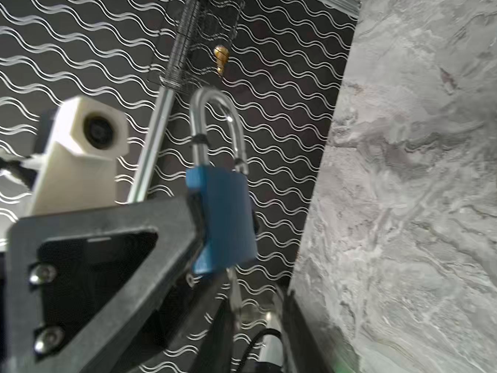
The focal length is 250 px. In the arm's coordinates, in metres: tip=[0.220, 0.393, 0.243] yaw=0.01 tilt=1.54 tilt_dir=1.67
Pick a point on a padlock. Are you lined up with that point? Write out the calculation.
Padlock: pixel (221, 184)
Going straight down, the gripper lands at: (256, 311)
Error right in the image ≈ 0.029 m (as if seen from straight overhead; perspective puts the point's pixel left of the landing spot)
Error up in the image ≈ 0.027 m
Image right, in the arm's axes = (cos(yaw), sin(yaw)) = (cos(0.01), sin(0.01)) = (1.000, 0.010)
Image up, in the arm's axes = (-sin(yaw), cos(yaw)) = (-0.010, 1.000)
Move = error right × image right + error up × image up = 0.029 × (1.000, 0.010) + 0.027 × (-0.010, 1.000) = (0.029, 0.027) m
Target = tip + move = (0.220, 0.393) + (0.029, 0.027) = (0.249, 0.420) m
Length of the move = √(0.029² + 0.027²) = 0.040 m
Lined up (within 0.02 m)? 0.040 ≥ 0.02, so no
